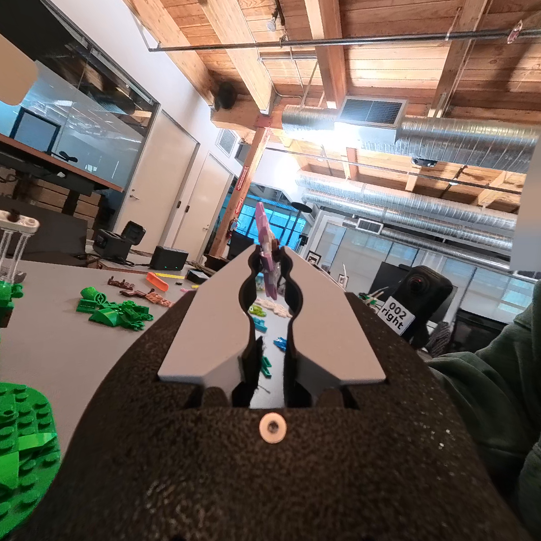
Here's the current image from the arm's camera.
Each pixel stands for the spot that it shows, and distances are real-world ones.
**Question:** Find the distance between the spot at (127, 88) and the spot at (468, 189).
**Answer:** Approximately 589 centimetres

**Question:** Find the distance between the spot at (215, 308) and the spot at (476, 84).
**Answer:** Approximately 389 centimetres

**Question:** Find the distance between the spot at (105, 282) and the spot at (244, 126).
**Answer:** Approximately 462 centimetres

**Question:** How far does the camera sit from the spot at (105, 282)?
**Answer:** Approximately 36 centimetres

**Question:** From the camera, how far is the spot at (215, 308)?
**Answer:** Approximately 9 centimetres

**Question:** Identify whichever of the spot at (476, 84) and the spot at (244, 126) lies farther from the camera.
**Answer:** The spot at (244, 126)

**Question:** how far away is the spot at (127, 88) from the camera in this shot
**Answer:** Approximately 324 centimetres

